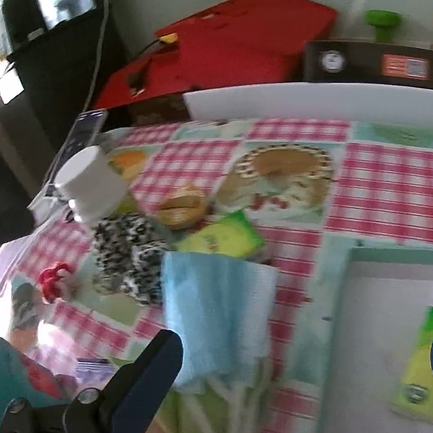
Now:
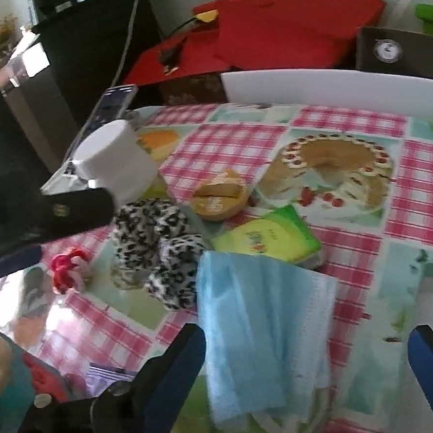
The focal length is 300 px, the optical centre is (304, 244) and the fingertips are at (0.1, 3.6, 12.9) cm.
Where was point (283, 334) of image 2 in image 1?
[231, 315]
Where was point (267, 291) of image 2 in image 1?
[217, 282]
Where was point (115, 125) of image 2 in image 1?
[90, 151]
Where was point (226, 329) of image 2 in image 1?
[184, 313]
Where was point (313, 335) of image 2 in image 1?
[257, 315]
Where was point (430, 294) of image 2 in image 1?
[361, 276]
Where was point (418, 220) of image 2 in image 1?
[356, 214]
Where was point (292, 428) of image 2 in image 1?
[240, 392]
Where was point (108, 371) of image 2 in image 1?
[95, 363]
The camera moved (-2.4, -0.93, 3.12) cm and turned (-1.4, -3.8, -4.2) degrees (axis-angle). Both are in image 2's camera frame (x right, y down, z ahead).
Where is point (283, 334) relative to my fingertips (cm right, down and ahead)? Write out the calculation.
In image 1: (231, 315)
Lens distortion: too large to triangulate
Estimated depth ≈ 13.7 cm
Right of the camera = (x - centre x) · depth / focal length = (283 - 304) · 13.7 / 300 = -1.0 cm
Down from the camera = (y - centre y) · depth / focal length = (334 - 244) · 13.7 / 300 = 4.1 cm
From the fingertips = (right, down, depth) - fingertips = (-1.0, 4.1, 13.7) - (0.1, 3.6, 12.9) = (-1.1, 0.5, 0.8) cm
Would closing now pinch that exact spot? maybe
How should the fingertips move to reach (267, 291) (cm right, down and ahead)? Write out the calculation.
In image 1: (217, 282)
Lens distortion: too large to triangulate
Estimated depth ≈ 15.2 cm
Right of the camera = (x - centre x) · depth / focal length = (267 - 304) · 15.2 / 300 = -1.9 cm
Down from the camera = (y - centre y) · depth / focal length = (291 - 244) · 15.2 / 300 = 2.4 cm
From the fingertips = (right, down, depth) - fingertips = (-1.9, 2.4, 15.2) - (0.1, 3.6, 12.9) = (-2.0, -1.2, 2.3) cm
Would closing now pinch that exact spot? no
